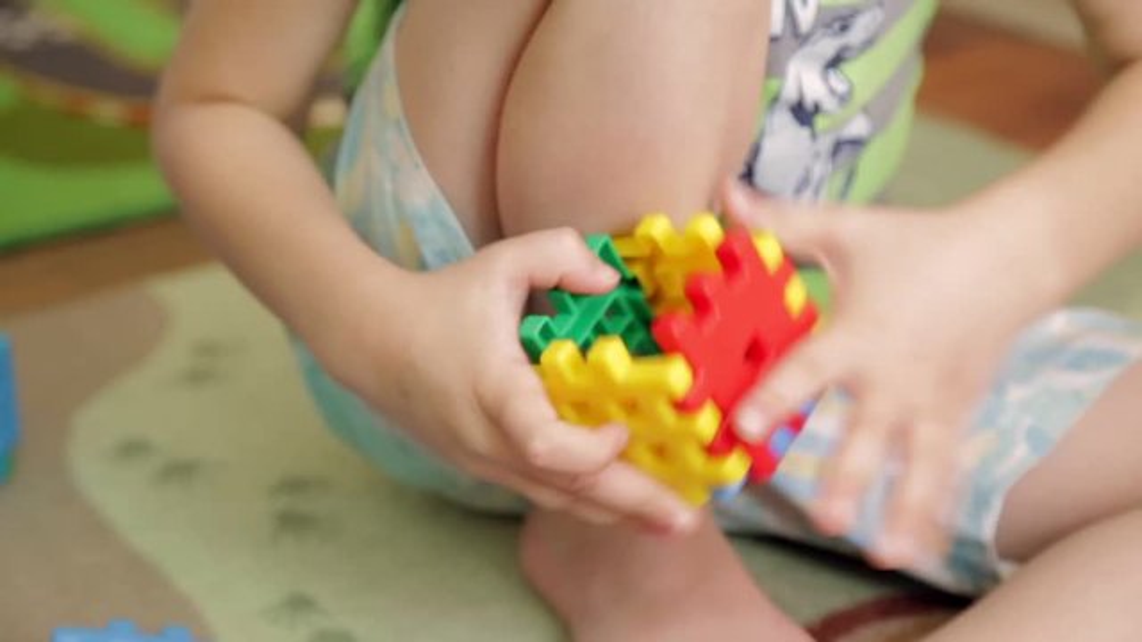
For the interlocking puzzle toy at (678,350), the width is 68 mm.
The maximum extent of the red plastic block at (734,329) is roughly 55 mm.
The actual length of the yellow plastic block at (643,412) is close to 60 mm.
